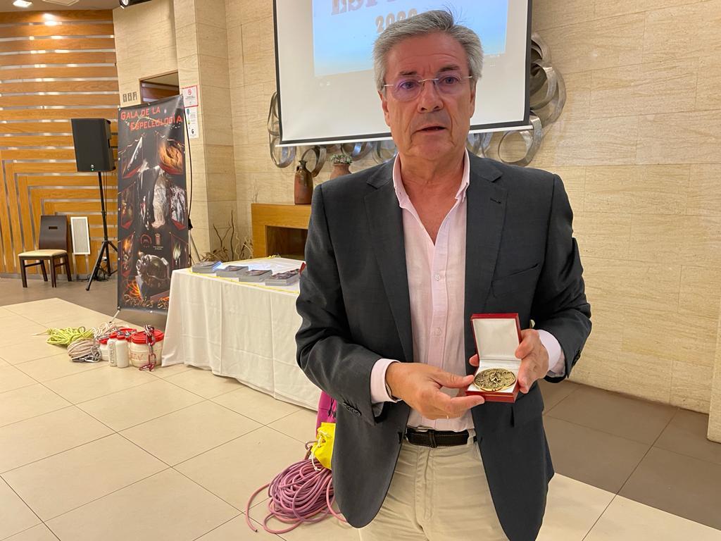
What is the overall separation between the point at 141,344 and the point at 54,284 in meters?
4.28

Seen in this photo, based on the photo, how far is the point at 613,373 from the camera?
3309 mm

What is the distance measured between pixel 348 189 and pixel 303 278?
0.72 feet

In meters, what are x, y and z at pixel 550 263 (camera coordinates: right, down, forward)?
(0.36, -0.01, 0.97)

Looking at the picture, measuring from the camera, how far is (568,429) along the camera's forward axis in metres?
2.85

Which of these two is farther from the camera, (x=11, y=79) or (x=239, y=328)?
(x=11, y=79)

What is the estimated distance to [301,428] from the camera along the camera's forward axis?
2.97 m

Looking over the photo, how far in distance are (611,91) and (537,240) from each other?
107 inches

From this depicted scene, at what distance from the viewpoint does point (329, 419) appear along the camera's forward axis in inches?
96.7

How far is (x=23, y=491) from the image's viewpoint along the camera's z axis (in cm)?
240

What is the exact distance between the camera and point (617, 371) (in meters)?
3.29

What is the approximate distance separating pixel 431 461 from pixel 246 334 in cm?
259

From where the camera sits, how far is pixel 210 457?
268 centimetres

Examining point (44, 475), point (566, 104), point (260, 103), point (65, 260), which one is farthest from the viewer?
point (65, 260)

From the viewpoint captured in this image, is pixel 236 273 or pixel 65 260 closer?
pixel 236 273

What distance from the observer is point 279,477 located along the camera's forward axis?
2.38m

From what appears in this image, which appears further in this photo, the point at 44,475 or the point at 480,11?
the point at 480,11

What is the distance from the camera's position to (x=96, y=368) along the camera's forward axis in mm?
4047

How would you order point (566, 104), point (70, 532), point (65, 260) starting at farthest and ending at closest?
point (65, 260) > point (566, 104) > point (70, 532)

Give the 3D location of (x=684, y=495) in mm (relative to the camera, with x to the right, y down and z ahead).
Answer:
(1423, 989, 2232)

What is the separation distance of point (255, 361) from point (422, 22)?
286 centimetres

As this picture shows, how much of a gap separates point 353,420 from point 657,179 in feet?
9.05

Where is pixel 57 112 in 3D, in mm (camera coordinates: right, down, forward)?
(-4560, -2378, 7637)
